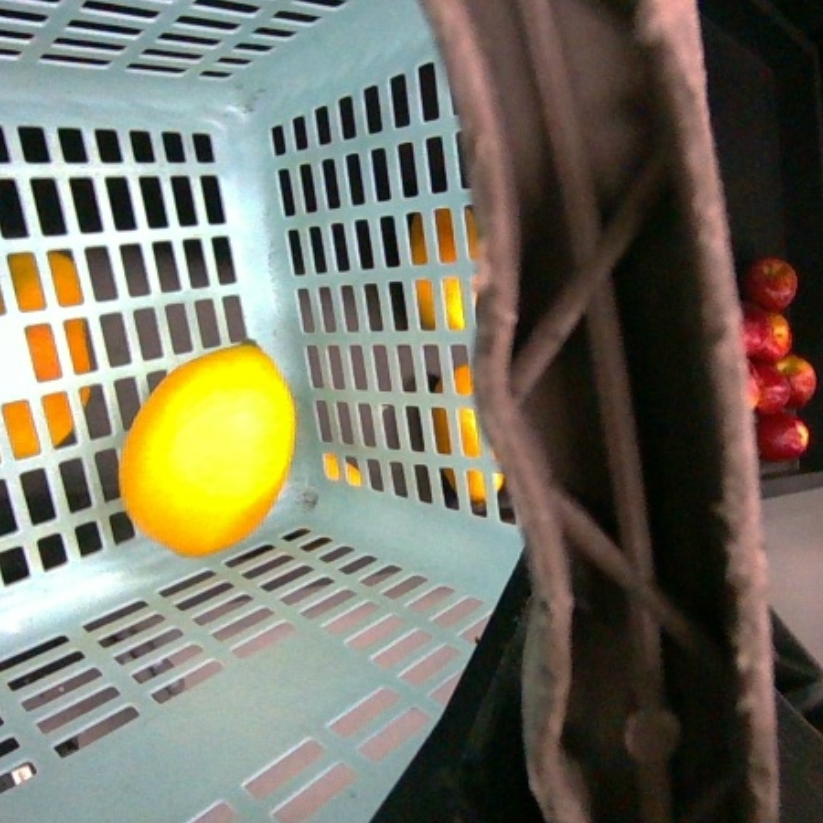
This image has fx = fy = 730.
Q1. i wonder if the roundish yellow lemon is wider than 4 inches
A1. no

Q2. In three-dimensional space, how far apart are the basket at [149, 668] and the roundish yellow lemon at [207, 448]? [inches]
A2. 3.2 inches

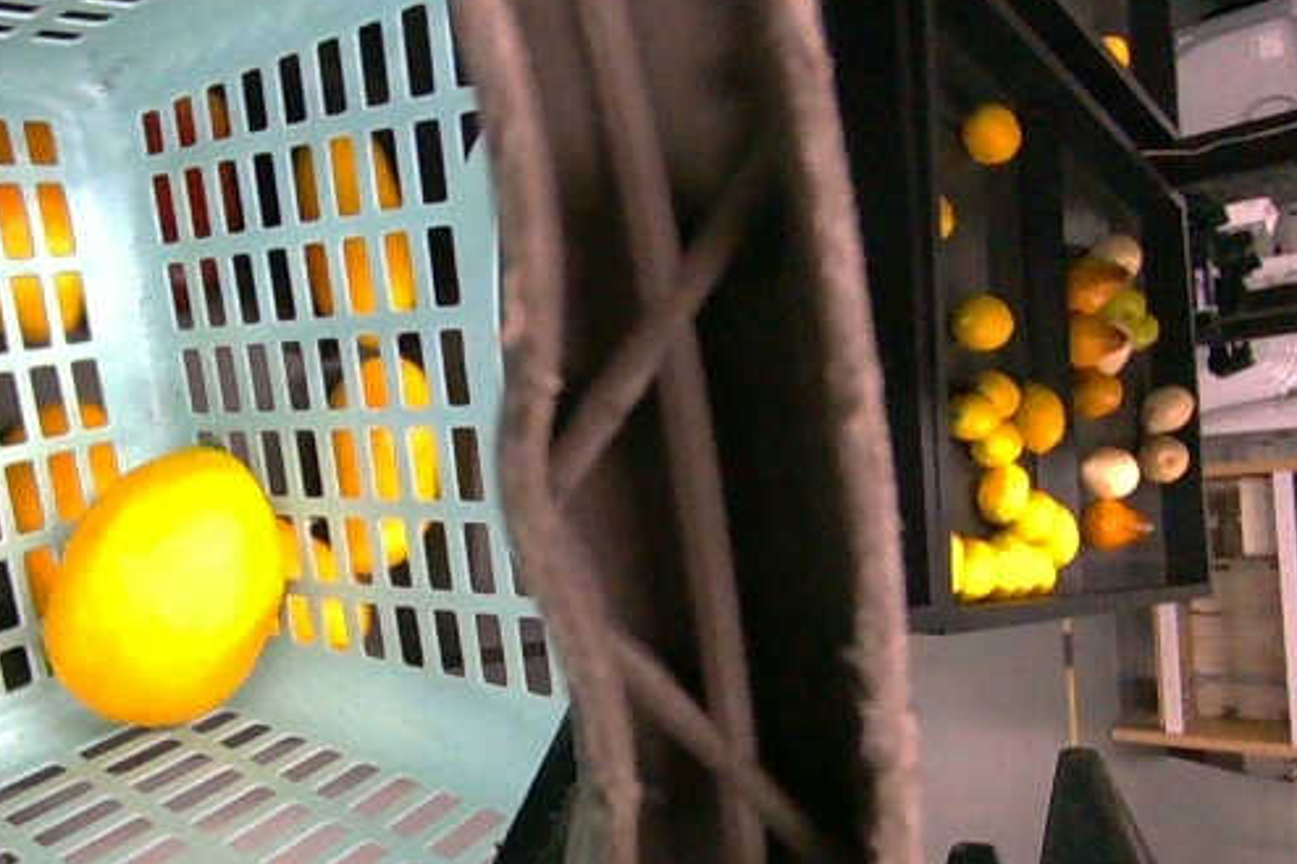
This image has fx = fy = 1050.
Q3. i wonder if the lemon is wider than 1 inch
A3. yes

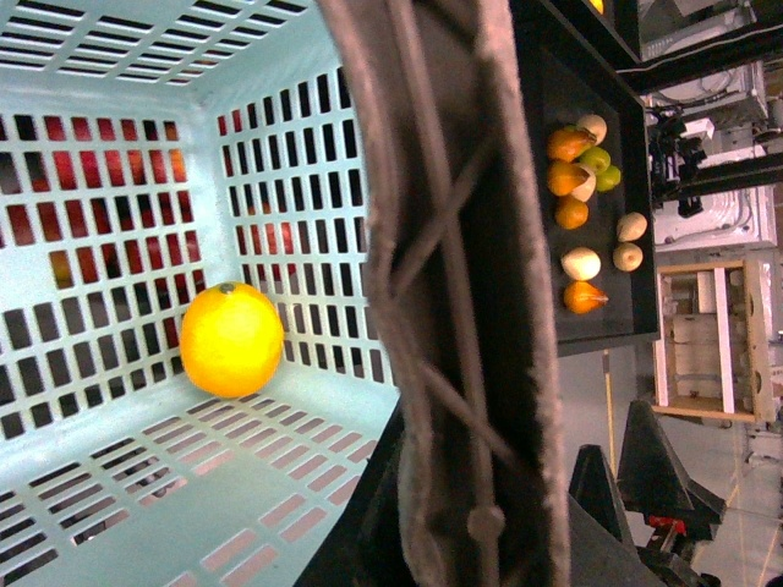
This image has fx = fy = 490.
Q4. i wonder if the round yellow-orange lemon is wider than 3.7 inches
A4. no

